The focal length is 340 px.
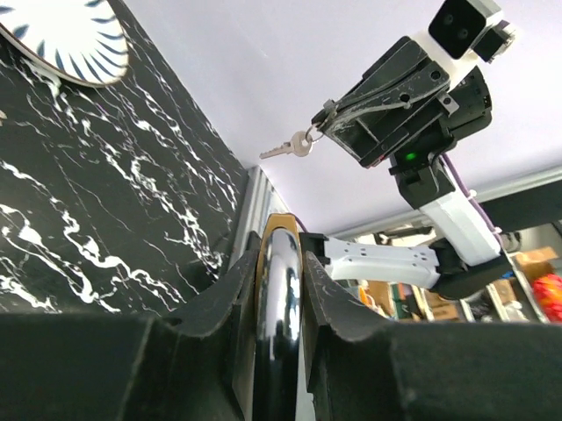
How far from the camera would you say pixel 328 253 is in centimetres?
57.2

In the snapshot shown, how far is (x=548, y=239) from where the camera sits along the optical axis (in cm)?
282.2

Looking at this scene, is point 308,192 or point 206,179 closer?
point 206,179

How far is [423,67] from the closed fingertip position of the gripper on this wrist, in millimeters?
225

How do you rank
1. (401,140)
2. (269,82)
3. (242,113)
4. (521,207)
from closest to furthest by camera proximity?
1. (401,140)
2. (269,82)
3. (242,113)
4. (521,207)

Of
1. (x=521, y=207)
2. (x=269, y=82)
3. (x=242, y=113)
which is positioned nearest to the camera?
(x=269, y=82)

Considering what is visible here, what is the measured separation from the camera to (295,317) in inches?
3.68

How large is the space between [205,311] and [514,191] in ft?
3.120

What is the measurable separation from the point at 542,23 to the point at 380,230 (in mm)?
558

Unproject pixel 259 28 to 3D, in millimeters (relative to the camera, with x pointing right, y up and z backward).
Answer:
(-42, 345, -632)

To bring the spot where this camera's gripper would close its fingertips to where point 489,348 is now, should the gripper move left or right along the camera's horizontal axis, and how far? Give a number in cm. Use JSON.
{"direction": "right", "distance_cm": 2.2}

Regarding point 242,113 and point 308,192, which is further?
point 308,192

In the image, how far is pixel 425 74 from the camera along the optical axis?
0.897 ft

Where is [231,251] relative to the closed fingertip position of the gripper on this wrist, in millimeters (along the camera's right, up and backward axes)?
(-90, -48, -469)

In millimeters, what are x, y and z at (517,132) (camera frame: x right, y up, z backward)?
(515, 177, -741)

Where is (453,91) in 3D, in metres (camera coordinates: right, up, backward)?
(0.174, 0.124, -0.345)

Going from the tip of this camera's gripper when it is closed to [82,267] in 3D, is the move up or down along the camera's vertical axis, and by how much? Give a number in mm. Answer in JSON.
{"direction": "down", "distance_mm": 35}

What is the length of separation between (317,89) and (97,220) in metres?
0.505

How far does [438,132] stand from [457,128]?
1.9cm

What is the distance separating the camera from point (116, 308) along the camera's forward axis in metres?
0.367

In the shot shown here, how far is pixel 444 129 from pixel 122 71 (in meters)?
0.425

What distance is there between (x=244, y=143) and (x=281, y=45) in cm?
23.3

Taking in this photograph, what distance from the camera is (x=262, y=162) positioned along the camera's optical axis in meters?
0.838

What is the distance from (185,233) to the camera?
0.515 m

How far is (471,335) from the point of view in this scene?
33mm

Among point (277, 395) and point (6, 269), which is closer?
point (277, 395)

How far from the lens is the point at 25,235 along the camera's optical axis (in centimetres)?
30.6
